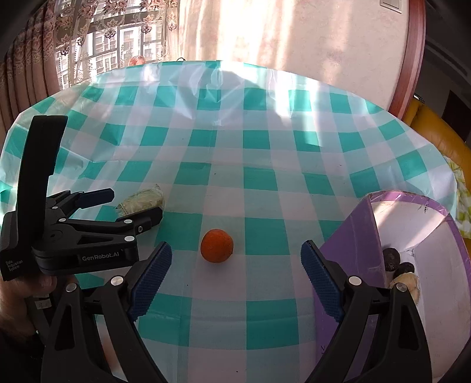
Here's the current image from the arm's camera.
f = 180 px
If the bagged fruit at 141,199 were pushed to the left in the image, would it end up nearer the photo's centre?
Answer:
no
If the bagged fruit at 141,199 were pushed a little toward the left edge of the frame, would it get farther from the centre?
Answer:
yes
